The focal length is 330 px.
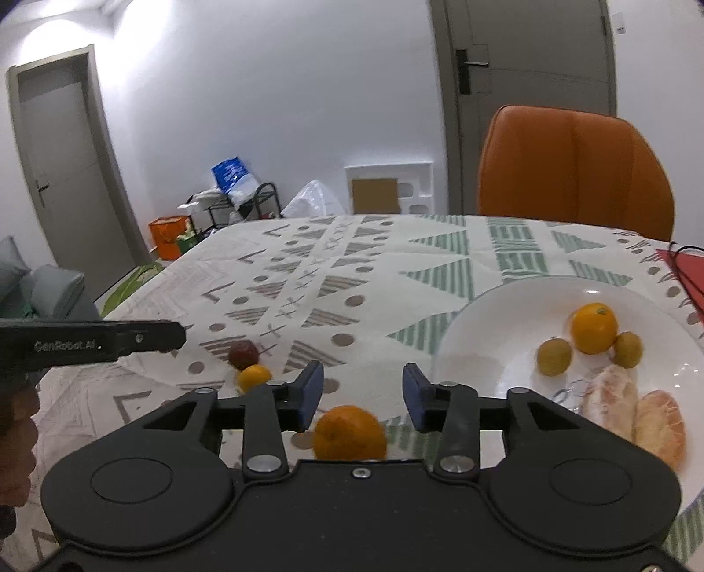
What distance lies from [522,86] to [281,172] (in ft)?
4.519

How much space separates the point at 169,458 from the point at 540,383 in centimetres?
21.3

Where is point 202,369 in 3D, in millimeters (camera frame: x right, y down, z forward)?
(-139, 68, 255)

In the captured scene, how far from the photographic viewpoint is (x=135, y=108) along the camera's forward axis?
5.745ft

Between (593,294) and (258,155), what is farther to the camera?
(258,155)

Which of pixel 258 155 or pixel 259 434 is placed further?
pixel 258 155

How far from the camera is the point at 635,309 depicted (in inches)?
7.43

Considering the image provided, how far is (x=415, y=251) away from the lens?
366 mm

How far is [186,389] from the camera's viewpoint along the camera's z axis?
0.236 meters

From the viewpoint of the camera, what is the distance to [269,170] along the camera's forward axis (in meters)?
1.805

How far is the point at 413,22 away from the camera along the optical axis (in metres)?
1.132

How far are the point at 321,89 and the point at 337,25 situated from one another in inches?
14.39

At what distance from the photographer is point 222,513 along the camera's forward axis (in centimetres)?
4.1

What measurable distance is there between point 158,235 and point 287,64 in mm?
1641

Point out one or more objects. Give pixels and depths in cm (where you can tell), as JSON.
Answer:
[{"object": "white plate", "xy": [484, 334], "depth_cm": 21.2}, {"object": "small orange", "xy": [254, 377]}, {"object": "dark fruit", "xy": [243, 353], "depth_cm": 24.1}, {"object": "tabletop", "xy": [374, 268], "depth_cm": 33.7}]

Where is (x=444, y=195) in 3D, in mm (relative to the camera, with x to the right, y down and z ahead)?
(418, -488, 1589)

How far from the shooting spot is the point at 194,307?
333 millimetres

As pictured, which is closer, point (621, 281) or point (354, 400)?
point (354, 400)
